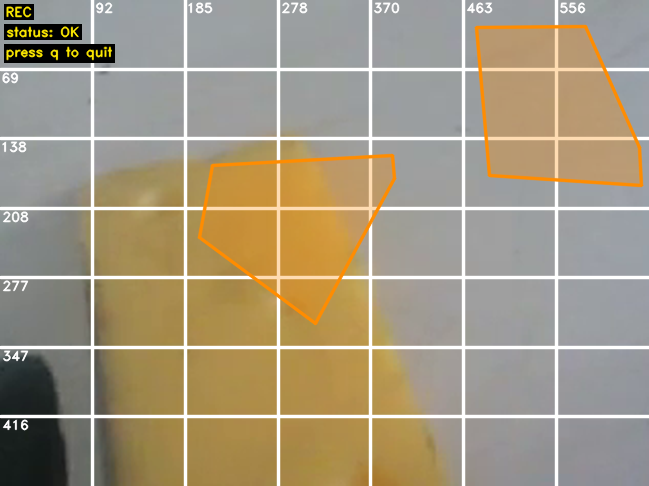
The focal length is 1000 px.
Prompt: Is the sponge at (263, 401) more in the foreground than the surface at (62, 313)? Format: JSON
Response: {"estimate": true}

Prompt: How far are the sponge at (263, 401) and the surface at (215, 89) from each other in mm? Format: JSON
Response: {"estimate_mm": 64}

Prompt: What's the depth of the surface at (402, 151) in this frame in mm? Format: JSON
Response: {"estimate_mm": 152}

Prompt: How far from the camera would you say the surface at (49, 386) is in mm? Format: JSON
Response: {"estimate_mm": 116}

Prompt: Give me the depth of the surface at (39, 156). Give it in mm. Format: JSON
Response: {"estimate_mm": 152}

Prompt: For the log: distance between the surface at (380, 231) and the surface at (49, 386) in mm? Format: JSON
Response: {"estimate_mm": 55}

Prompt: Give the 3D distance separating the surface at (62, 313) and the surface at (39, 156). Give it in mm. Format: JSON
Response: {"estimate_mm": 24}

